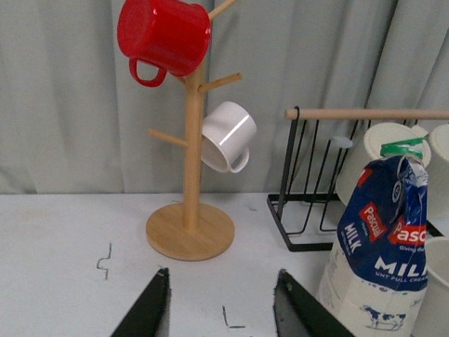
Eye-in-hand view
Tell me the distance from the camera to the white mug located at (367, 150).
around 428 millimeters
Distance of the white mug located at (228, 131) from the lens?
around 469 millimeters
